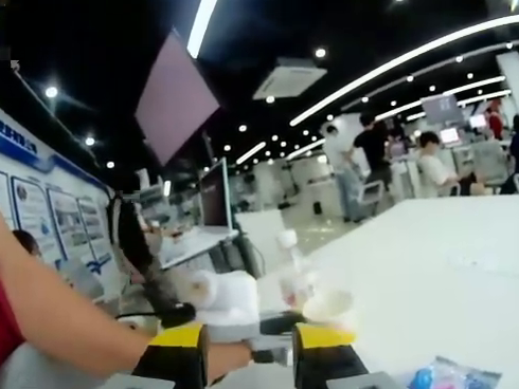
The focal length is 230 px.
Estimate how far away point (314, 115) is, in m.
4.510
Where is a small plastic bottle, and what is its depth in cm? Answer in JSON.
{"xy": [299, 277], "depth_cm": 32.0}
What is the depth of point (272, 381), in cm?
25.8
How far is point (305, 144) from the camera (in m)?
4.593
